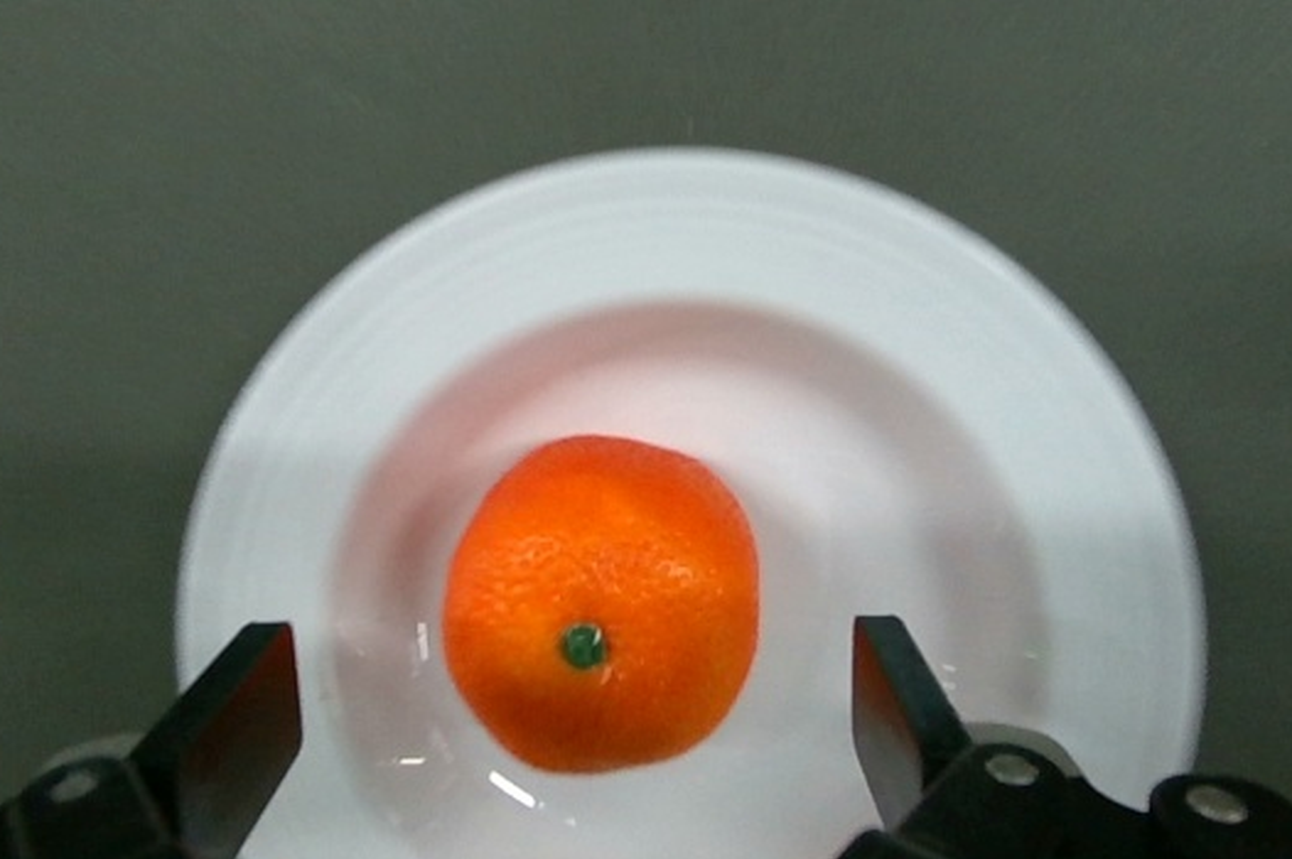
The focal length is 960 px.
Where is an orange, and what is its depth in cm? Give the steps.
Position in the image: (603, 600)
Opposite edges: (601, 438), (601, 771)
Apparent size = 771 - 438 = 333 px
Physical size ≈ 6.4 cm
Distance from the camera = focal length · physical size / apparent size = 960 · 6.4 / 333 = 18.5 cm
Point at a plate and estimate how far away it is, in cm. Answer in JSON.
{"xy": [1025, 386], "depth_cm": 19.9}
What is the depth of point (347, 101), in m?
0.226
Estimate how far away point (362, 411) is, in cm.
20.7
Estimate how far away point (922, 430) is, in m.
0.207
